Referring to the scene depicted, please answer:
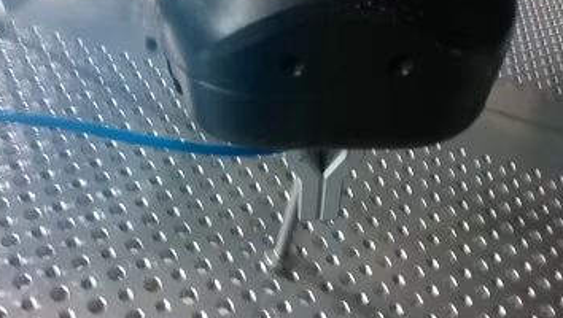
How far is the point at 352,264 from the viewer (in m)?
0.282

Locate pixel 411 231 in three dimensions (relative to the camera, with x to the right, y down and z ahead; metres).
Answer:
(0.083, 0.047, 0.309)

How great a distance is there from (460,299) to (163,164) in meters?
0.200

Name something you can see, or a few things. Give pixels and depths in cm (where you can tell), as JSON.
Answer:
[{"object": "blue cable", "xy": [99, 132]}, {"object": "thin post", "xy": [285, 228], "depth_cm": 25.4}]

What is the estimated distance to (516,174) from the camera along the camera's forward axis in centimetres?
37.1

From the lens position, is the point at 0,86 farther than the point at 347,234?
Yes

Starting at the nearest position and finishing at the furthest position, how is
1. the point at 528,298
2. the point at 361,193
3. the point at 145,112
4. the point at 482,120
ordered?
the point at 528,298, the point at 361,193, the point at 145,112, the point at 482,120

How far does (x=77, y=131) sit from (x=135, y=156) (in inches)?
1.72

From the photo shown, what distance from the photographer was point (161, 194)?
0.299m

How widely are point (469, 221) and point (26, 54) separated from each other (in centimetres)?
35.0

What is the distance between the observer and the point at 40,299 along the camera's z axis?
0.235 metres

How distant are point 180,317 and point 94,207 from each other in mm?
88

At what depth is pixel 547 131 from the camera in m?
0.422

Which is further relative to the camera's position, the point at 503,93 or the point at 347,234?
the point at 503,93

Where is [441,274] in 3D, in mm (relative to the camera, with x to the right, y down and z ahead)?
(96, 69, 288)

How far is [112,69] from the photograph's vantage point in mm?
385

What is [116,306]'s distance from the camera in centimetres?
23.9

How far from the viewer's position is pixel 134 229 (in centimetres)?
27.5
